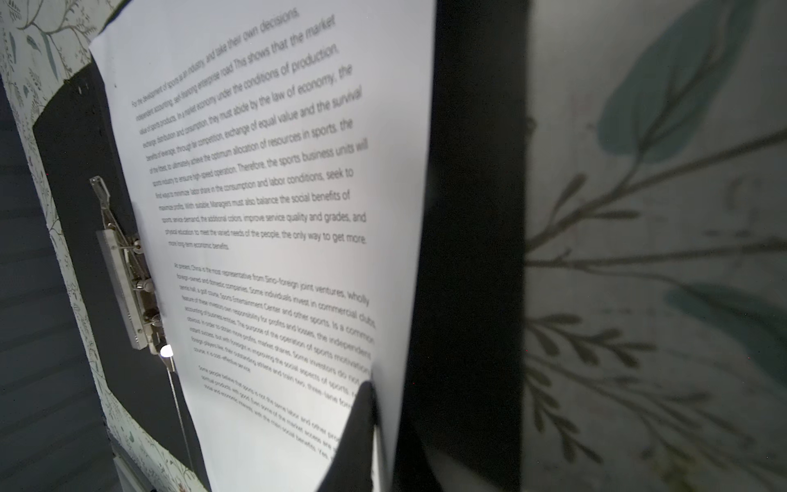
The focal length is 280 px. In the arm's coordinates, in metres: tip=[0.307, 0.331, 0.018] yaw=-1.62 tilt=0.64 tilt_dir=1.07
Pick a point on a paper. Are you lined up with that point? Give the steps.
Paper: pixel (271, 101)
Spot straight below the gripper: (379, 394)
Offset right in the image ≈ -0.038 m
Offset up in the image ≈ 0.091 m
Image right, in the arm's axes = (cos(yaw), sin(yaw)) = (cos(-1.62), sin(-1.62)) = (-0.049, -0.999)
Image up, in the arm's axes = (-sin(yaw), cos(yaw)) = (0.999, -0.049)
Move = offset right × image right + offset up × image up = -0.038 × (-0.049, -0.999) + 0.091 × (0.999, -0.049) = (0.093, 0.034) m
New position = tip + move = (0.307, 0.331) + (0.093, 0.034) = (0.400, 0.365) m
Length of the move = √(0.093² + 0.034²) = 0.099 m
Lined up (within 0.02 m)? 0.099 ≥ 0.02, so no
